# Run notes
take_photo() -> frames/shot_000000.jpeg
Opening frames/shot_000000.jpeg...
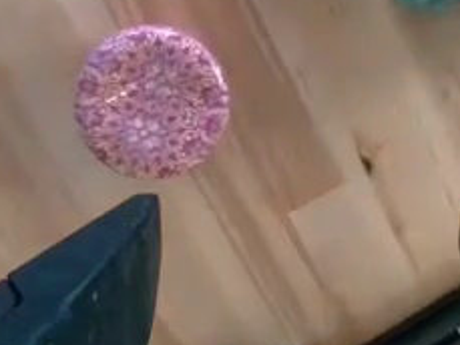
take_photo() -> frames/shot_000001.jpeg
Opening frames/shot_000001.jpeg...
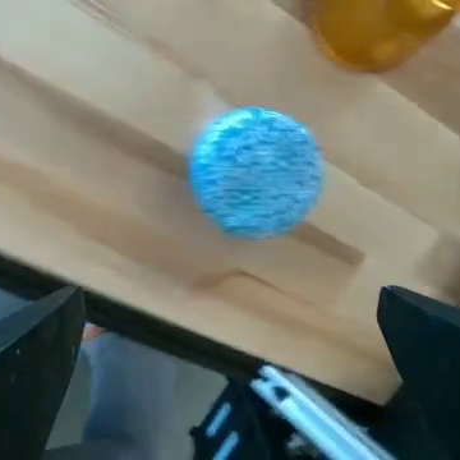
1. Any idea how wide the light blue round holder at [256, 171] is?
roughly 2.5 inches
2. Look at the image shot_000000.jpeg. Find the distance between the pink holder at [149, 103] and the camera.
It's roughly 10.2 inches from the lens.
